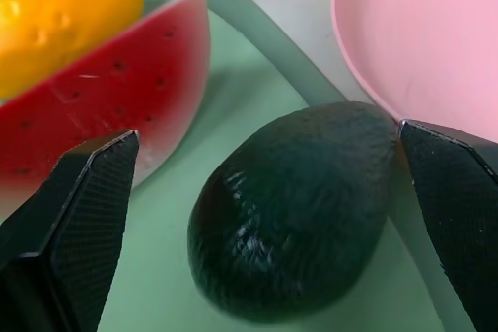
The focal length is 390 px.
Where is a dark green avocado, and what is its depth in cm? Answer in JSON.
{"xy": [298, 212], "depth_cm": 9.5}
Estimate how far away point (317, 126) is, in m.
0.117
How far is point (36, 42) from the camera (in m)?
0.184
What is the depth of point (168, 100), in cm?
17.1
